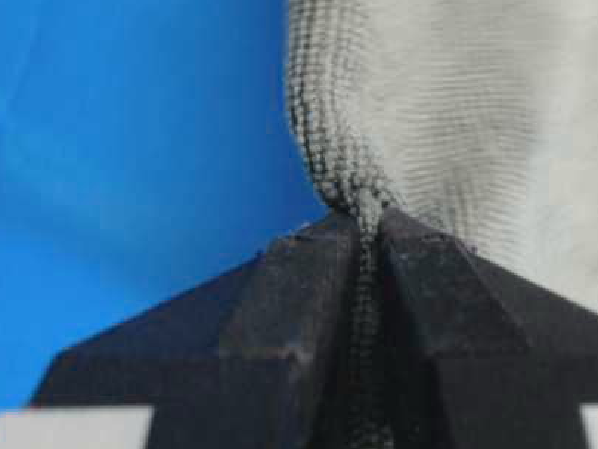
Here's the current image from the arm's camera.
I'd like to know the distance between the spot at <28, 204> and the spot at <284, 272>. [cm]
approx. 17.5 centimetres
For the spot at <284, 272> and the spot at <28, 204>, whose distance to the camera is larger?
the spot at <28, 204>
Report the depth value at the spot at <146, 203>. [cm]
approx. 26.9 centimetres
